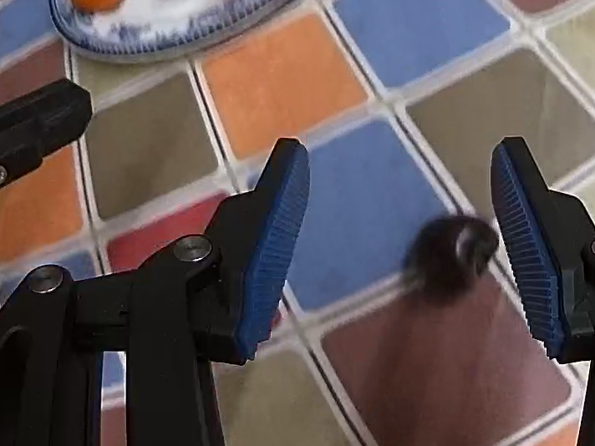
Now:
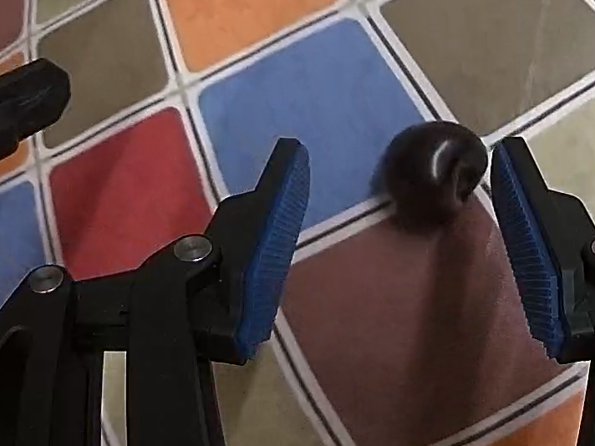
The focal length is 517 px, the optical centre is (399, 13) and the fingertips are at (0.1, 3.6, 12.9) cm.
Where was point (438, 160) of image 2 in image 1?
[460, 245]
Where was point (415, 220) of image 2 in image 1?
[439, 293]
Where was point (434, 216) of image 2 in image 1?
[456, 290]
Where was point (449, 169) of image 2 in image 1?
[469, 252]
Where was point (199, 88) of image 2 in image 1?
[247, 174]
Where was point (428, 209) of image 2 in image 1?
[451, 283]
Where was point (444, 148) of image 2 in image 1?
[464, 236]
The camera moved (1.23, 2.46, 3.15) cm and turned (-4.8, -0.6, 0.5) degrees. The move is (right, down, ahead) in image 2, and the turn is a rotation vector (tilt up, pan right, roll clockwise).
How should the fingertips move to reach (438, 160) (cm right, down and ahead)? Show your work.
Same point in image 1: (460, 245)
Lens distortion: too large to triangulate
Depth ≈ 13.2 cm
Right of the camera = (x - centre x) × depth / focal length = (438 - 399) × 13.2 / 517 = 1.0 cm
Down from the camera = (y - centre y) × depth / focal length = (160 - 13) × 13.2 / 517 = 3.8 cm
From the fingertips = (right, down, depth) - fingertips = (1.0, 3.8, 13.2) - (0.1, 3.6, 12.9) = (0.9, 0.2, 0.3) cm
Between the fingers? yes
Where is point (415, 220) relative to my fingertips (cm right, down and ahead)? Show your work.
Same point in image 1: (439, 293)
Lens distortion: too large to triangulate
Depth ≈ 14.5 cm
Right of the camera ≈ 0.5 cm
Down from the camera ≈ 6.2 cm
From the fingertips = (right, down, depth) - fingertips = (0.5, 6.2, 14.5) - (0.1, 3.6, 12.9) = (0.4, 2.6, 1.6) cm
Between the fingers? no
